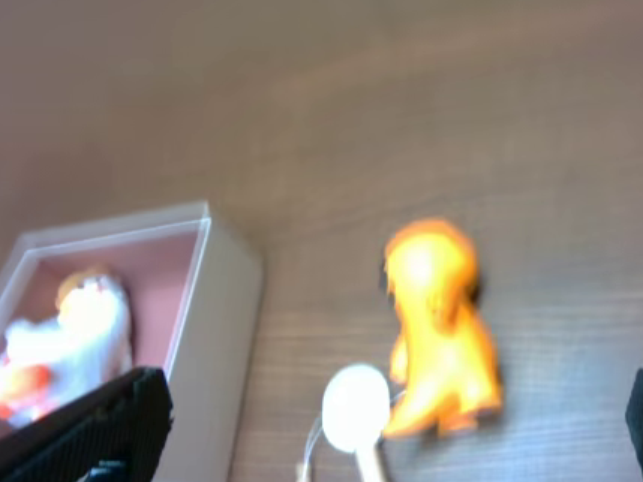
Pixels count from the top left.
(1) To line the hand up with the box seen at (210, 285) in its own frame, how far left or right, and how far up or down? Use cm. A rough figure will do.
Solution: left: 14 / down: 12
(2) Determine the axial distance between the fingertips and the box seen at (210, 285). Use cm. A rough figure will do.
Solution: 23
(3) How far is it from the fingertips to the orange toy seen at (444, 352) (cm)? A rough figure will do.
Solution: 21
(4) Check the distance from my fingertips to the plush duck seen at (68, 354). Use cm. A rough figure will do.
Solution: 38
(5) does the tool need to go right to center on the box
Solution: no
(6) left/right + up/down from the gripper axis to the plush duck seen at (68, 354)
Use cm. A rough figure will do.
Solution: left: 25 / down: 18
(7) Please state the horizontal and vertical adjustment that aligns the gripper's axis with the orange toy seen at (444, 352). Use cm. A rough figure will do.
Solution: right: 3 / down: 13
